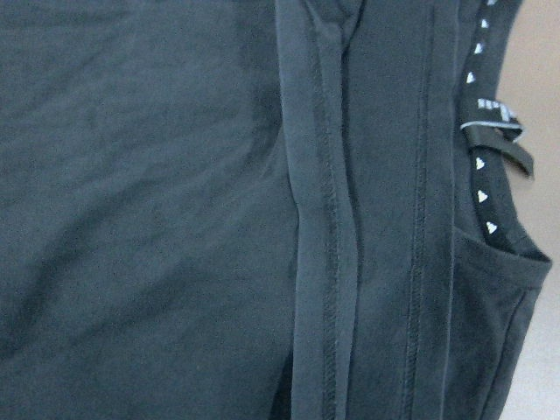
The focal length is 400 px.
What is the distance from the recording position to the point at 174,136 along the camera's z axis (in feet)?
0.692

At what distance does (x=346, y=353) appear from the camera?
204mm

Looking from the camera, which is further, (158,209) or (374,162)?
(374,162)

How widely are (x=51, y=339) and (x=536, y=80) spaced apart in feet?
1.033

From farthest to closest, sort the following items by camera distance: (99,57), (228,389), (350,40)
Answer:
(350,40)
(99,57)
(228,389)

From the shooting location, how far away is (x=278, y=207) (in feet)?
0.701

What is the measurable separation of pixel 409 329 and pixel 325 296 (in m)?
0.048

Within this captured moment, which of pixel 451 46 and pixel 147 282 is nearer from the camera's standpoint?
pixel 147 282

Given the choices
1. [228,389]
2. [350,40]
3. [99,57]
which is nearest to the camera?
[228,389]

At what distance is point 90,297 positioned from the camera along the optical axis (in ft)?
0.627

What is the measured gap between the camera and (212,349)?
0.195m

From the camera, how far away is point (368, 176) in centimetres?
22.4

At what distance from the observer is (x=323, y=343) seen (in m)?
0.203

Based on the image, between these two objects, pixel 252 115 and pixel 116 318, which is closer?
pixel 116 318

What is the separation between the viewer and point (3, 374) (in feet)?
0.592

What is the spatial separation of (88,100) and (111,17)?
0.047 m

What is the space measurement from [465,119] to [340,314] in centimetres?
13.7

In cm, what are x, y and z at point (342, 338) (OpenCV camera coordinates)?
(3.1, 6.5, 20.5)

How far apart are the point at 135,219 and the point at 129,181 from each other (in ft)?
0.064

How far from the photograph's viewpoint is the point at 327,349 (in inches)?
7.98

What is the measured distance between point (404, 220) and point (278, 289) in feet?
0.259

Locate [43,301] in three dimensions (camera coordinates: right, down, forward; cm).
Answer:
(-11.0, 4.3, 18.8)

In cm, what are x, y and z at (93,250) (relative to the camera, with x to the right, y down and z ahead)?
(-9.1, 2.0, 19.7)
